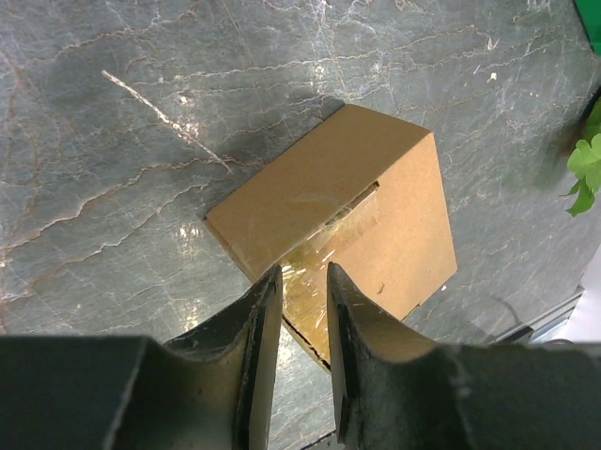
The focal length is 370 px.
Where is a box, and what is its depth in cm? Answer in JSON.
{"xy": [351, 197], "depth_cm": 15.4}
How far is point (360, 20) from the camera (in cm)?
18.8
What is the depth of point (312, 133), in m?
0.20
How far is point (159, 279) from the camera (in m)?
0.19
